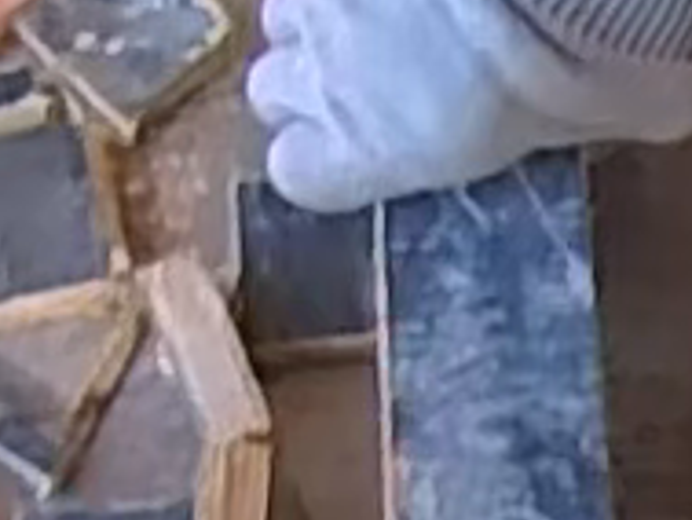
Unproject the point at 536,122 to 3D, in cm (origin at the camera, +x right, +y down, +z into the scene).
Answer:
(4.3, -3.1, 47.5)

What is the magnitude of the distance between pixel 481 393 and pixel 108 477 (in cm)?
12.2

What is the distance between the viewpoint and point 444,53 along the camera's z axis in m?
0.464

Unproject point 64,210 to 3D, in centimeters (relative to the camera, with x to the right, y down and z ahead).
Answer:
(-7.4, -1.3, 56.3)

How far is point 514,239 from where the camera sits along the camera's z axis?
492 millimetres

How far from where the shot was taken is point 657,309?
550mm

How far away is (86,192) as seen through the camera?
56.4 centimetres

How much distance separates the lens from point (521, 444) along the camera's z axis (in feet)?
1.552

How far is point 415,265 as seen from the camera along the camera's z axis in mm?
493

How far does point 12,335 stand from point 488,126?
0.514 ft

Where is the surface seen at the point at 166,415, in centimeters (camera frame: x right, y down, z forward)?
(-4.6, 4.0, 55.8)

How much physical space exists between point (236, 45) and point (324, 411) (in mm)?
108

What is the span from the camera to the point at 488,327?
0.485m

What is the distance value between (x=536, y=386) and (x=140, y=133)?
0.158 meters

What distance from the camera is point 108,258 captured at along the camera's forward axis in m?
0.555

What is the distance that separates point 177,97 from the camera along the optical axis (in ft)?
1.904
